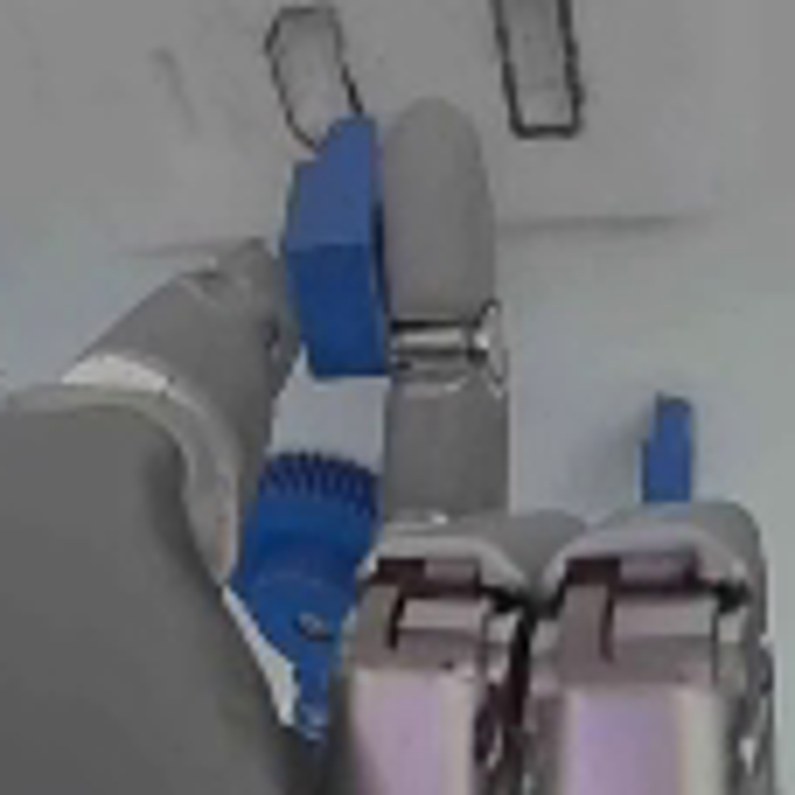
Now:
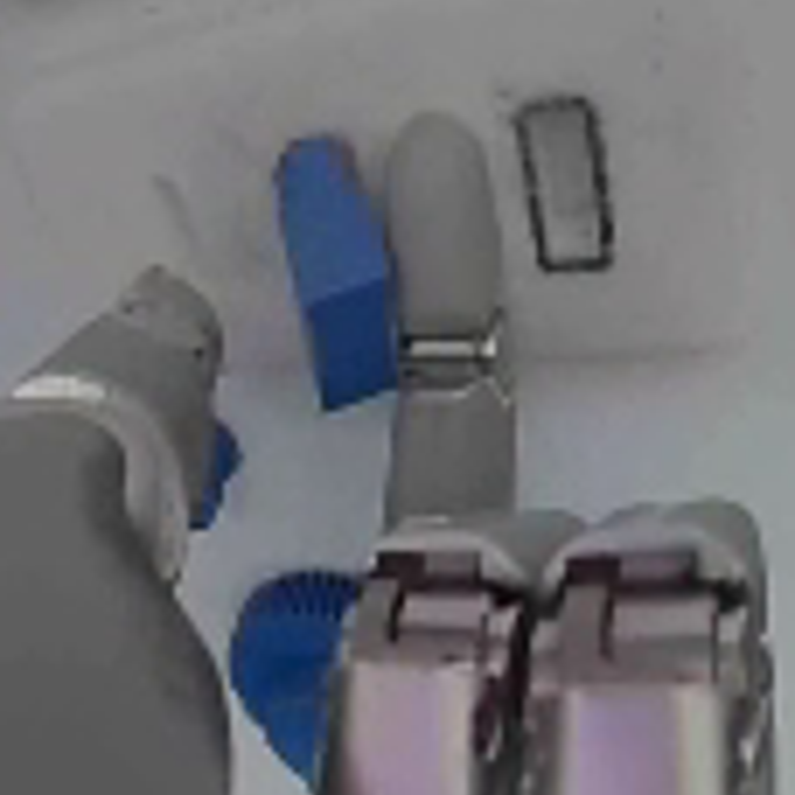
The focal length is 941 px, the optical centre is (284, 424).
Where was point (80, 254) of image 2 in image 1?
[80, 125]
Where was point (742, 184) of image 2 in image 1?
[704, 55]
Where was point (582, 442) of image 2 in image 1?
[554, 315]
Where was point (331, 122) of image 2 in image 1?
out of view
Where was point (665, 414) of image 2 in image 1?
[636, 290]
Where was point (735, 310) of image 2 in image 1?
[699, 180]
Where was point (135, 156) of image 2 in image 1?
[134, 27]
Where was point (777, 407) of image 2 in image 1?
[743, 285]
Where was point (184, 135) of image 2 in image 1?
[180, 6]
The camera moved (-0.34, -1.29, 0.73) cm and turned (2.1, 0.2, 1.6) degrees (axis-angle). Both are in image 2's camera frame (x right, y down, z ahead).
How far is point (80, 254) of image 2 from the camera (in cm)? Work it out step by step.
In image 1: (80, 125)
Lens distortion: too large to triangulate
Depth by eye ≈ 16.3 cm
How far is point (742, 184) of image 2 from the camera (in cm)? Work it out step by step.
In image 1: (704, 55)
Lens distortion: too large to triangulate
Depth by eye ≈ 11.3 cm
